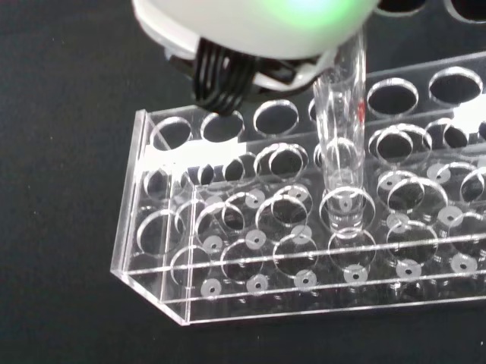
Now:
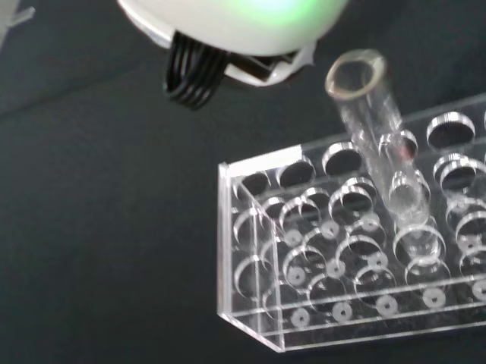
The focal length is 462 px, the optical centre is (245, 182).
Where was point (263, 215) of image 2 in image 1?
[183, 173]
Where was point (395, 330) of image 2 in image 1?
[311, 307]
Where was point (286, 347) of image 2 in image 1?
[191, 320]
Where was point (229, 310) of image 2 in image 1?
[125, 268]
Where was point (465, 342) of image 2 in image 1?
[383, 323]
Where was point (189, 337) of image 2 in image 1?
[83, 305]
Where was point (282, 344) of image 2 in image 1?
[187, 316]
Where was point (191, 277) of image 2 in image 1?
[94, 239]
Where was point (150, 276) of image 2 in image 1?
[46, 235]
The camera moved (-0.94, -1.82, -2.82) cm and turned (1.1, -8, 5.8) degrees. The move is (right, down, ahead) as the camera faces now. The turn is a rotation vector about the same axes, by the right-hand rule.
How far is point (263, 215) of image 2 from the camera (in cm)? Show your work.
Same point in image 1: (183, 173)
Lens distortion: small
With the camera's turn undone = (183, 173) rotated by (-1.1, 8, -5.8) degrees = (248, 185)
Shift in y = 185 - 215 = -30 px
Pixels from centre = 185 - 182 = 3 px
Depth = (focal length × move down - pixels from centre × move ahead) / shift = (462 × (-1.82) - 3 × (-2.82)) / (-30) = (-840.84 - (-8.46)) / (-30) = -832.38 / (-30) = 27.7 cm
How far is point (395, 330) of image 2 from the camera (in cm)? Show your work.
Same point in image 1: (311, 307)
Lens distortion: small
With the camera's turn undone = (311, 307) rotated by (-1.1, 8, -5.8) degrees = (392, 310)
Shift in y = 310 - 330 = -20 px
Pixels from centre = 310 - 182 = 128 px
Depth = (focal length × move down - pixels from centre × move ahead) / shift = (462 × (-1.82) - 128 × (-2.82)) / (-20) = (-840.84 - (-360.96)) / (-20) = -479.88 / (-20) = 24.0 cm
